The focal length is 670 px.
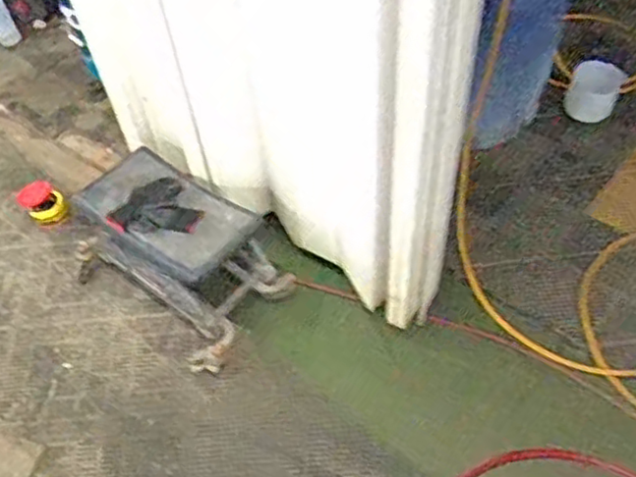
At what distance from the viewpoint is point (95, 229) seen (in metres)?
2.020

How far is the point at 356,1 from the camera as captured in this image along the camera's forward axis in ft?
4.041

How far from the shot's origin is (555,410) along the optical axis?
5.578ft

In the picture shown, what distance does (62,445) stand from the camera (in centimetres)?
166.1

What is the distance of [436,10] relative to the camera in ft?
3.357

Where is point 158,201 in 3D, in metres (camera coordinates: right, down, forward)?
(-0.413, -0.096, 1.720)

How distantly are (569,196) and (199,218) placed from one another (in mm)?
1143

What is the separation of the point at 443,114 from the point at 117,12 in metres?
0.847

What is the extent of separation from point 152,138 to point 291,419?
89.2cm

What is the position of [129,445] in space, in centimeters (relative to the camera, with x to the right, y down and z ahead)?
(-47.4, 52.0, 165.3)

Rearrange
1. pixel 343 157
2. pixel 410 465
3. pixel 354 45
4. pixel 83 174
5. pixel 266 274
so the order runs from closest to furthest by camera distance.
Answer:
pixel 354 45 < pixel 410 465 < pixel 343 157 < pixel 266 274 < pixel 83 174

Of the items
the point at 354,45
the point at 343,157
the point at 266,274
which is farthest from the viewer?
the point at 266,274

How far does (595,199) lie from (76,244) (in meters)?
1.598

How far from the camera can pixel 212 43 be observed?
1.518 metres

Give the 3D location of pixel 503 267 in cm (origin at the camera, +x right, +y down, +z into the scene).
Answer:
(56.0, 8.8, 201.8)

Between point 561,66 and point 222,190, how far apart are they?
1265mm

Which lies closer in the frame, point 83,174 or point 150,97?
point 150,97

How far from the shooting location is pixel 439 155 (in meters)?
1.394

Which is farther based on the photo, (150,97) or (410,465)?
(150,97)

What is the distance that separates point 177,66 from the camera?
1.617 m

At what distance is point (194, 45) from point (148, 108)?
1.145 ft

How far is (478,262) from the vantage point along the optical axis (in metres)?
1.994

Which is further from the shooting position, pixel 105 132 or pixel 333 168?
pixel 105 132
